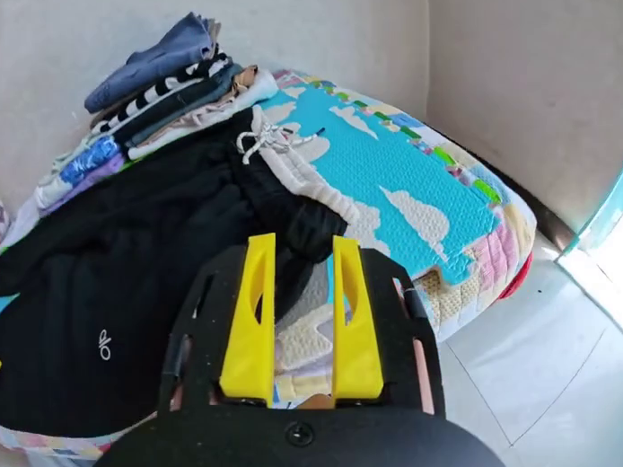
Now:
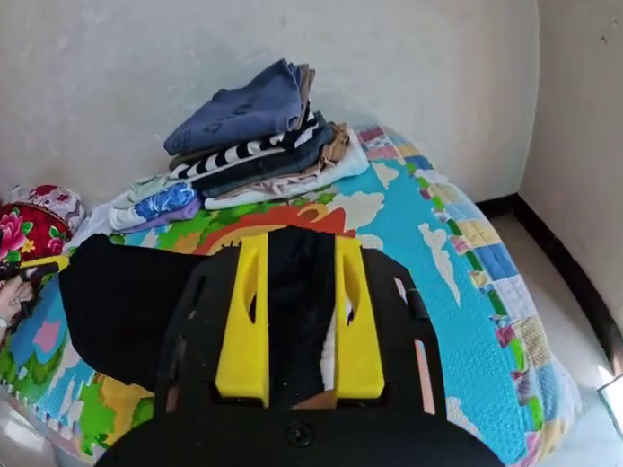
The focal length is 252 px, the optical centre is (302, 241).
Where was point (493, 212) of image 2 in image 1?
hidden
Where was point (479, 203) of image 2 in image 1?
hidden
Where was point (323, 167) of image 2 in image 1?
[237, 93]
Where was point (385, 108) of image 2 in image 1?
[288, 55]
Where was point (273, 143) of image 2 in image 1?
[189, 73]
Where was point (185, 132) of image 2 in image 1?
[104, 86]
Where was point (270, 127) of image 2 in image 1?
[186, 59]
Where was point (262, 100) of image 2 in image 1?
[175, 46]
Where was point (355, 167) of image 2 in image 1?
[267, 89]
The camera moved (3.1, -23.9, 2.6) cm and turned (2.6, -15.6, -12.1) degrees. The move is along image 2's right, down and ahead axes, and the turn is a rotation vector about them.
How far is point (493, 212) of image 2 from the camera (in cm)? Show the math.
Same point in image 1: hidden, so can't triangulate
Depth ≈ 154.8 cm
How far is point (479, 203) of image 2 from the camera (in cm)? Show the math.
Same point in image 1: hidden, so can't triangulate
Depth ≈ 147.4 cm
